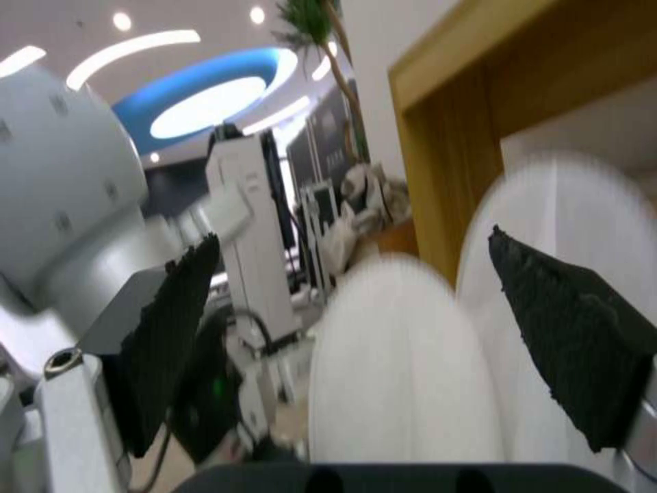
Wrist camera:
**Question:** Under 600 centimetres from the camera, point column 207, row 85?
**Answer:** yes

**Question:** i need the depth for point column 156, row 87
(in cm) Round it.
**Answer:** 465 centimetres

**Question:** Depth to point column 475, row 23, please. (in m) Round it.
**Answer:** 0.70 metres

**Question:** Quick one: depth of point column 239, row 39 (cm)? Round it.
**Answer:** 442 centimetres

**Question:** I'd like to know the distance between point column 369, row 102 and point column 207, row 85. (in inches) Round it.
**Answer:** 153 inches

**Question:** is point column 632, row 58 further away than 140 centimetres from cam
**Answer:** no

